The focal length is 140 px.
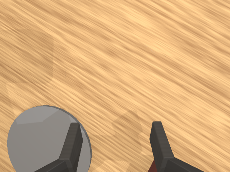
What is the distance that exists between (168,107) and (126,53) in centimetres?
6.1

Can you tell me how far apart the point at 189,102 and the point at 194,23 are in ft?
0.214

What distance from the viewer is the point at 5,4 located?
143 millimetres

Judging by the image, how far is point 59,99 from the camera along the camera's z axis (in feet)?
0.469

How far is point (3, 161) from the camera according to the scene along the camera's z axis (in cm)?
16.2

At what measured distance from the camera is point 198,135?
4.90 inches

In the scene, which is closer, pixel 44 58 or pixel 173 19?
pixel 173 19

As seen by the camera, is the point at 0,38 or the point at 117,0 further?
the point at 0,38

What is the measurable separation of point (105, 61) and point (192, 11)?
0.082 meters

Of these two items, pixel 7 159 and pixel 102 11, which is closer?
pixel 102 11

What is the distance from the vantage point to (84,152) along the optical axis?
13.9cm

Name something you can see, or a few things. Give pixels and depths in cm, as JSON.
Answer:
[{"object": "coaster", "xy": [43, 139], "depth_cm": 14.6}]

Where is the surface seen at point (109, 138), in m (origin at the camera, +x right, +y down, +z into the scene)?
(-0.005, 0.051, 0.138)

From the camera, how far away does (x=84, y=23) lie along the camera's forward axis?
0.431ft

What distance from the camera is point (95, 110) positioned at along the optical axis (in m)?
0.138

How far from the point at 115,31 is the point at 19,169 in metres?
0.174

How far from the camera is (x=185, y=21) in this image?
0.386 ft

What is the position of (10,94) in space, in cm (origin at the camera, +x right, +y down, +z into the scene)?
(-11.0, 0.9, 15.2)
